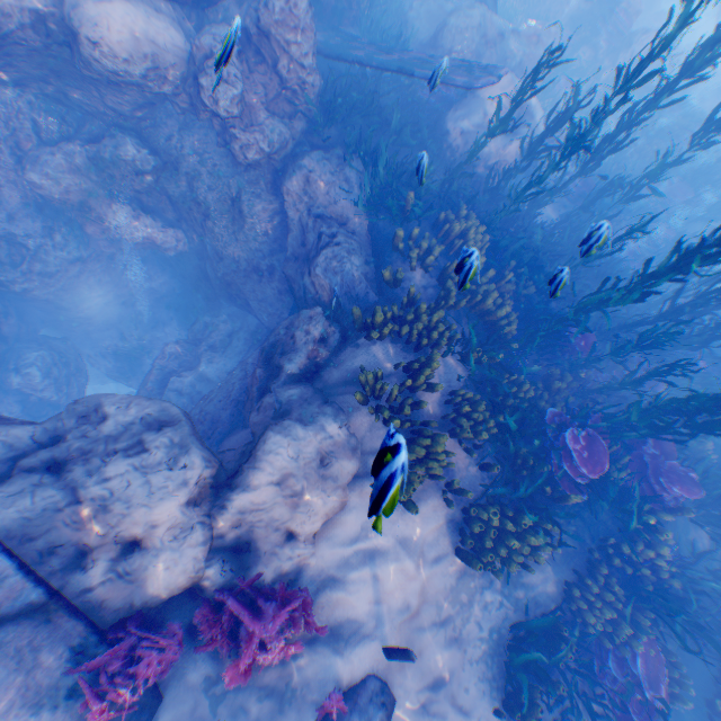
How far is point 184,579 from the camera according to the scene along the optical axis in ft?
16.4

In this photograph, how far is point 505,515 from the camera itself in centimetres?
692

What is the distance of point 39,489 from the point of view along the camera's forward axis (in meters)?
5.00

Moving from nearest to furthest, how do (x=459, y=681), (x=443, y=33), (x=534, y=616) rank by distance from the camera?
(x=459, y=681) < (x=534, y=616) < (x=443, y=33)

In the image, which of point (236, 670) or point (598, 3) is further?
point (598, 3)

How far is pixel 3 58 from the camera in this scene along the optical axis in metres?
7.58

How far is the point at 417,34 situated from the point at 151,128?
1039 cm

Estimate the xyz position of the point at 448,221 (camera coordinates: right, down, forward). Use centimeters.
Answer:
(218, -343, 890)

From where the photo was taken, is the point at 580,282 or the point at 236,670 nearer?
the point at 236,670

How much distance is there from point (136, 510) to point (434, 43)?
1542 cm

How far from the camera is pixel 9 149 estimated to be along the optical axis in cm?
873

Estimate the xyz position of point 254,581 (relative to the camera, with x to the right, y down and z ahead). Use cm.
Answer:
(-158, 329, 536)

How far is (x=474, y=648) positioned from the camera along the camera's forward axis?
6586 millimetres

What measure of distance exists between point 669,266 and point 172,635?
368 inches

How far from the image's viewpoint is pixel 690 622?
6.76 meters

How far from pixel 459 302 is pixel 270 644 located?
6.70 meters

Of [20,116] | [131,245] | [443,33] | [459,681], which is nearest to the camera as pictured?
[459,681]

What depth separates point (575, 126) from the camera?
709 cm

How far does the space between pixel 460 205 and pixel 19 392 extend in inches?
591

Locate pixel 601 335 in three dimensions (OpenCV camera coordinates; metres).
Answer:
(6.57, -0.69, 9.84)

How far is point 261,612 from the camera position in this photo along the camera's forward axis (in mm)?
5082

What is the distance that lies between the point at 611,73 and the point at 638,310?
12.0 meters

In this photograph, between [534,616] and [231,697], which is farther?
[534,616]
